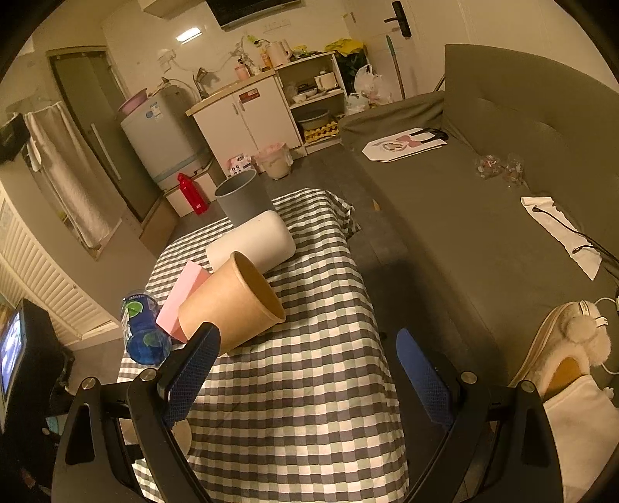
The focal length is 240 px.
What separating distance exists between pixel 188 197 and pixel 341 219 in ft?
5.523

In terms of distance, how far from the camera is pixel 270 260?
0.946ft

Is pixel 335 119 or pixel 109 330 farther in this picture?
pixel 335 119

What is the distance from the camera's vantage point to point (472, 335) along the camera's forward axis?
400 mm

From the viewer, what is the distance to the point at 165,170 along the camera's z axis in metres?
1.603

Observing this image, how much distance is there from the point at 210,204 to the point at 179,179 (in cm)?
35.4

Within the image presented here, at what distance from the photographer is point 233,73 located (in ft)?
5.085

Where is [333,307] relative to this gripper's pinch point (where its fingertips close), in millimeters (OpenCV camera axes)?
(24, 13, 116)

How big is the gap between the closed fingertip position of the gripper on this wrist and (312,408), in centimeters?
10.5

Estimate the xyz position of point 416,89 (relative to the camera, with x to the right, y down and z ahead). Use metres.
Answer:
(0.669, -1.067, 1.096)

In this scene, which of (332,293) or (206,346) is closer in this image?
(206,346)

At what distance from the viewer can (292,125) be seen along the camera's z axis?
1657 millimetres

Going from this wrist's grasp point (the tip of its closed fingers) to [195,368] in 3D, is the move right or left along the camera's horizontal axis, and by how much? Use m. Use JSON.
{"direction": "left", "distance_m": 0.048}

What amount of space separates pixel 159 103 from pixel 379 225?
173.8 cm

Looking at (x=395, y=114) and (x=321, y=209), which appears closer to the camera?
(x=321, y=209)

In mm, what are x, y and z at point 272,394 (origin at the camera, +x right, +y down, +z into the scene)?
(-36, 128, 199)

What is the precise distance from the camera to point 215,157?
6.011 ft

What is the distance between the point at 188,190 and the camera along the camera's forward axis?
1.649m

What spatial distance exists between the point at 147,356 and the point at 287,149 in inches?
63.79

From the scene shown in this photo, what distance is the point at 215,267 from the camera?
265 millimetres

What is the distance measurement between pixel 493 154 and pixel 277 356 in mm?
921

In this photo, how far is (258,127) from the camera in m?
1.624

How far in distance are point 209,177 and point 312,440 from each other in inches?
76.76

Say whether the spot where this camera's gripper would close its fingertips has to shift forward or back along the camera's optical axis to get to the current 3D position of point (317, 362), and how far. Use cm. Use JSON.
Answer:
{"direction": "forward", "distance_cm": 8.1}

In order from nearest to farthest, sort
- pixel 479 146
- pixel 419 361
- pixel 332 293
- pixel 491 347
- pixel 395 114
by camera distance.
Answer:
pixel 419 361 < pixel 332 293 < pixel 491 347 < pixel 479 146 < pixel 395 114

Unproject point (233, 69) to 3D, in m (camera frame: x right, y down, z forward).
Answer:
(-0.670, -1.680, 1.521)

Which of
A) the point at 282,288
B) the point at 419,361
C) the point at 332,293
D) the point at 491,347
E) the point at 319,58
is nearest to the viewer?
the point at 419,361
